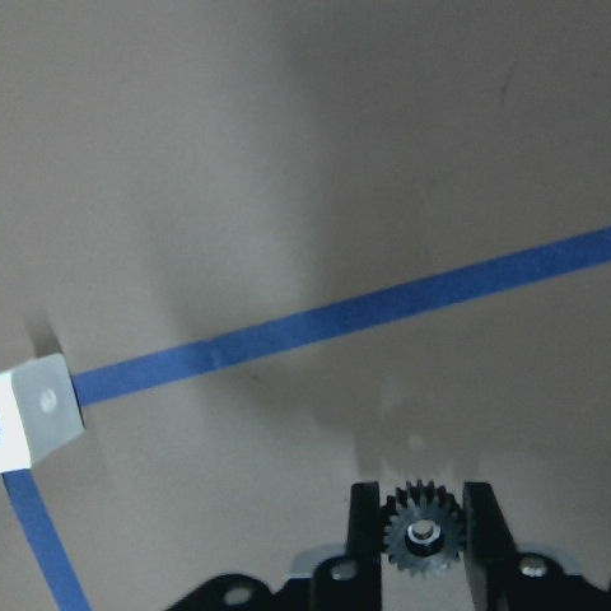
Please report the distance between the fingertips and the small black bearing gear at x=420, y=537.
Close to 12 mm.
